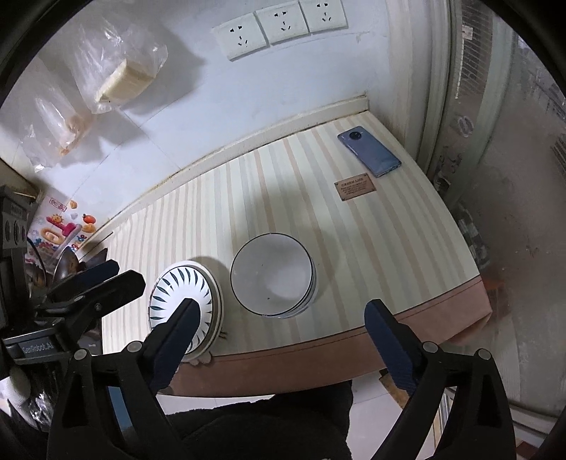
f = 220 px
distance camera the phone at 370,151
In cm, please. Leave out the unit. 42.4
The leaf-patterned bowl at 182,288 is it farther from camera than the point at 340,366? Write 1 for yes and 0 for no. 1
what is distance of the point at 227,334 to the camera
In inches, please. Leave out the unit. 14.7
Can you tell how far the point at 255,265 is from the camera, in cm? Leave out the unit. 32.7
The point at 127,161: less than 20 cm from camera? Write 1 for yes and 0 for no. 0
